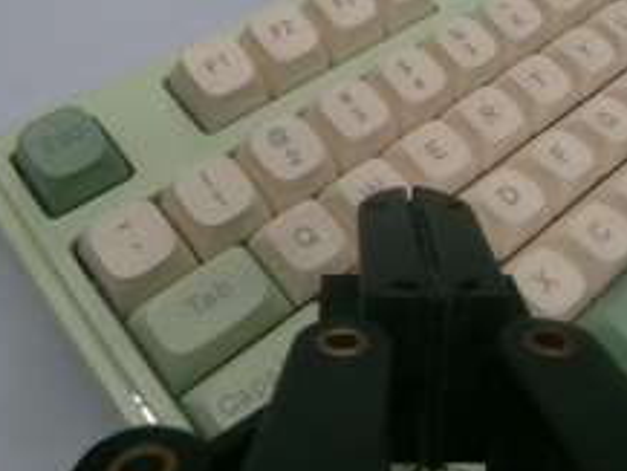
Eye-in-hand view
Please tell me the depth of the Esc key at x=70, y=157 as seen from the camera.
The Esc key at x=70, y=157 has a depth from the camera of 13.0 centimetres.

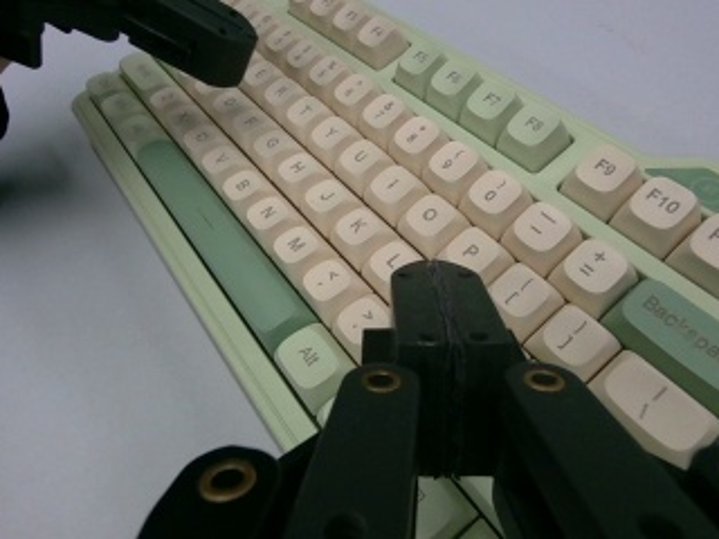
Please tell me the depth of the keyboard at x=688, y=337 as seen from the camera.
The keyboard at x=688, y=337 has a depth from the camera of 11.3 centimetres.

